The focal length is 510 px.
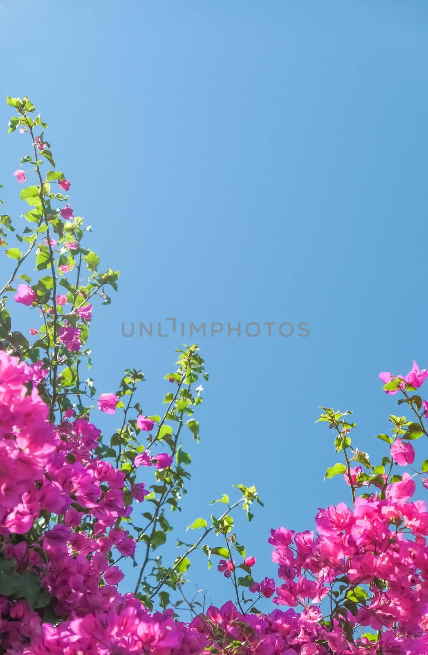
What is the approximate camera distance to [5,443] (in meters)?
1.05

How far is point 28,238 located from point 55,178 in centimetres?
31

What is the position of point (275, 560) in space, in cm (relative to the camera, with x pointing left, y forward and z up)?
(-20, 166, -75)

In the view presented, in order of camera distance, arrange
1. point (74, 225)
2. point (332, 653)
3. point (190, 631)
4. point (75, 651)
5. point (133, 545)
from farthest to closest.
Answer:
point (74, 225) > point (133, 545) > point (332, 653) > point (190, 631) > point (75, 651)

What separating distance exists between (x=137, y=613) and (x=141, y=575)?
109 cm

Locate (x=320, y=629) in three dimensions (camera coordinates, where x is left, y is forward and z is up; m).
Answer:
(-0.33, 1.61, -0.95)

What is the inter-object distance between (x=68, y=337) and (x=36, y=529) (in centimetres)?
93

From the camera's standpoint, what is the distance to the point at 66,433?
6.87 ft

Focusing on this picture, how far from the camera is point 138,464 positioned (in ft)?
7.81

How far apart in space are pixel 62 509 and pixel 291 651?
2.63 feet

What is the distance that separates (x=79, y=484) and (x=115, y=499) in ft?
1.12

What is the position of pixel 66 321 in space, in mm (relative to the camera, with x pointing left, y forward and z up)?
(729, 2537, 27)

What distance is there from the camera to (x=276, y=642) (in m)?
1.61

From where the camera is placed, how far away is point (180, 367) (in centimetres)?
285

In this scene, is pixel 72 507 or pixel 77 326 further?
pixel 77 326

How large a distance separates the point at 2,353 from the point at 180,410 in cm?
165

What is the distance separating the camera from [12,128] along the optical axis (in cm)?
226

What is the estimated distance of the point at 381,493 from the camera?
169 centimetres

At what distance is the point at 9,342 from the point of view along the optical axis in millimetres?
2023

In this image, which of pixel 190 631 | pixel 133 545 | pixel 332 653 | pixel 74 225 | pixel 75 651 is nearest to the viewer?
pixel 75 651

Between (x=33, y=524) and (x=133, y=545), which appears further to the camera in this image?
(x=133, y=545)

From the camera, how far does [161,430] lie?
8.77 ft

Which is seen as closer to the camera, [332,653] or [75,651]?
[75,651]
